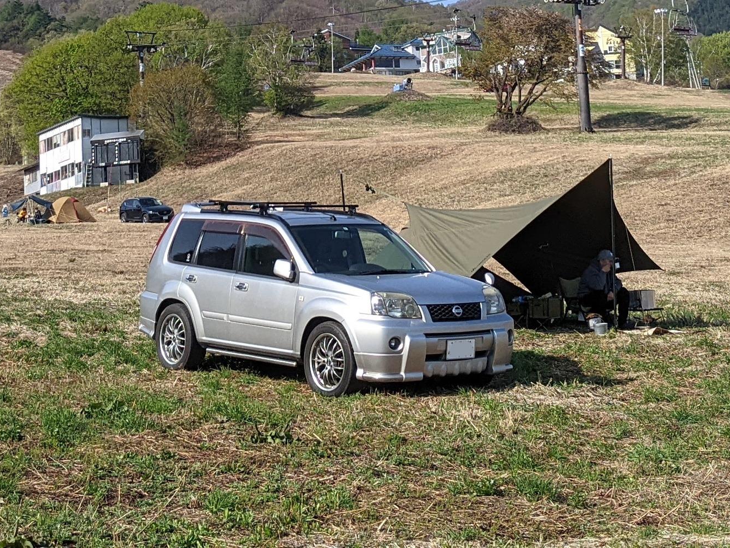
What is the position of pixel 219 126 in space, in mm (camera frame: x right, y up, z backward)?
(-8175, 8268, -59973)

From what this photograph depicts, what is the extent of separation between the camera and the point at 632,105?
7399 cm

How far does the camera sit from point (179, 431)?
7769mm

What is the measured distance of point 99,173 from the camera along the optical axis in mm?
63446

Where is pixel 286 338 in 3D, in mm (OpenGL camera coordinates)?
(-722, -596, -9787)

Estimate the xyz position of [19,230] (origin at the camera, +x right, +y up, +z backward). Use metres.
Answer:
(-12.85, 1.62, -39.52)

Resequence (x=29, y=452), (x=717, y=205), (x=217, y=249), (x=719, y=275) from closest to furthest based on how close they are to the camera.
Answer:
(x=29, y=452) < (x=217, y=249) < (x=719, y=275) < (x=717, y=205)

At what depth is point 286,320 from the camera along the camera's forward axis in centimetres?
979

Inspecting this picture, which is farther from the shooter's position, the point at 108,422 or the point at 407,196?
the point at 407,196

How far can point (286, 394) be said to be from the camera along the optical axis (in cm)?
939

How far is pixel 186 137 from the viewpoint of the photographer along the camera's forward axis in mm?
58354

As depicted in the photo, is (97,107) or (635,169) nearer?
(635,169)

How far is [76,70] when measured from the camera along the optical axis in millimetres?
76308

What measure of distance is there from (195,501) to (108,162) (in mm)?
58394

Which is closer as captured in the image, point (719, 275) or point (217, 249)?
point (217, 249)

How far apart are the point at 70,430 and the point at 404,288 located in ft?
10.5

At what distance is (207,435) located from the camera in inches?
302

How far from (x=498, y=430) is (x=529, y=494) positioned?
158cm

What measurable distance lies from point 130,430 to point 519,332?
6.94 meters

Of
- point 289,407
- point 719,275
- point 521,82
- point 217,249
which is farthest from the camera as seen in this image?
point 521,82

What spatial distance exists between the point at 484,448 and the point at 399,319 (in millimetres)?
1935

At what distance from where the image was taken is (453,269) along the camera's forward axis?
14075 millimetres

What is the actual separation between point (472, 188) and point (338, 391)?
110ft
